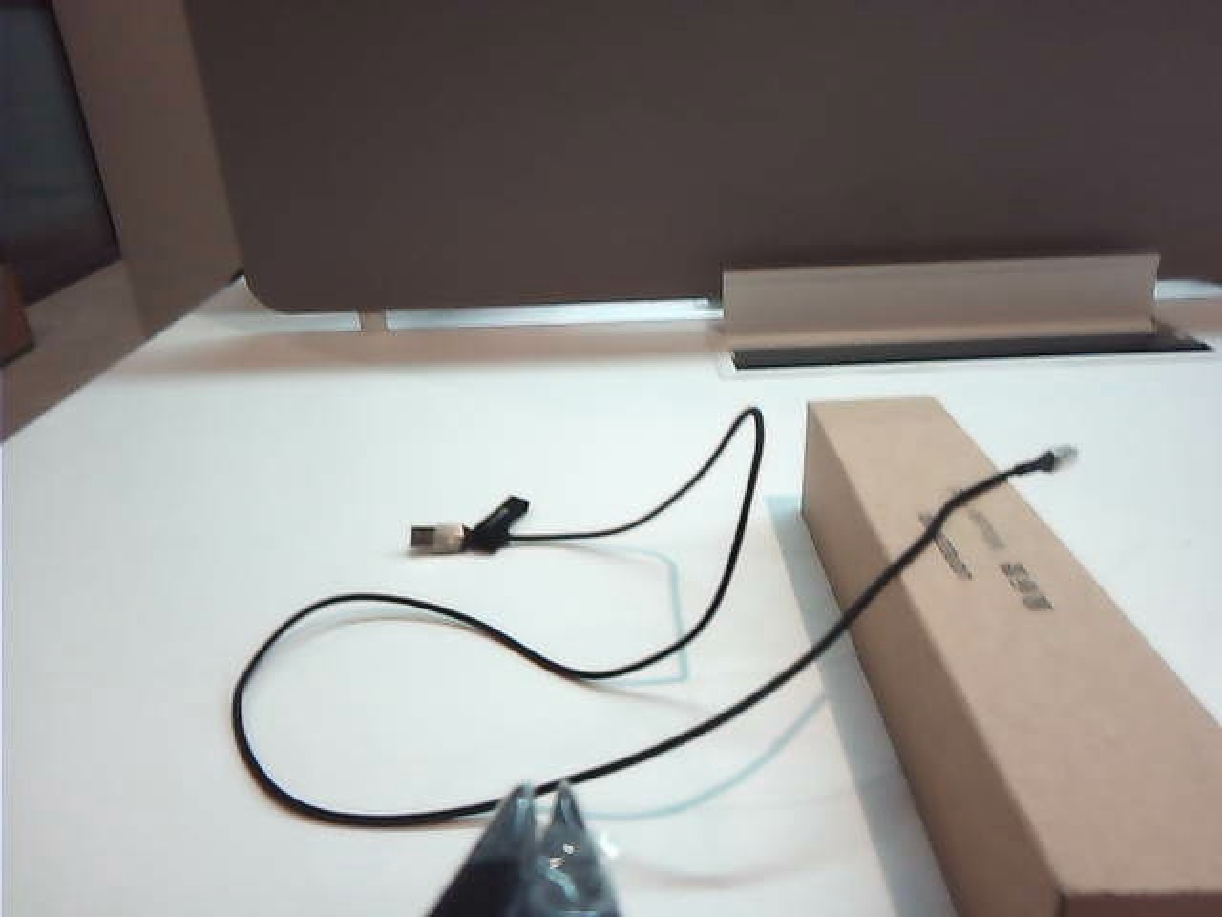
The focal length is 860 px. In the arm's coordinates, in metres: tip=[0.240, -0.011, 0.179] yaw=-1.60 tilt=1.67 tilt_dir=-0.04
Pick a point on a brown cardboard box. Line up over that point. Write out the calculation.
Brown cardboard box: pixel (1062, 759)
Going straight down, the gripper lands: below the picture
Error right in the picture ≈ 0.118 m
Error up in the picture ≈ 0.106 m
Picture right, in the arm's axes = (cos(yaw), sin(yaw)) = (cos(-1.60), sin(-1.60)) = (-0.029, -1.000)
Picture up, in the arm's axes = (-sin(yaw), cos(yaw)) = (1.000, -0.029)
Move = error right × picture right + error up × picture up = 0.118 × (-0.029, -1.000) + 0.106 × (1.000, -0.029) = (0.103, -0.121) m
New position = tip + move = (0.240, -0.011) + (0.103, -0.121) = (0.343, -0.132) m
Distance to move = √(0.103² + (-0.121)²) = 0.159 m
Lined up to begin with (within 0.02 m)? 0.159 ≥ 0.02, so no
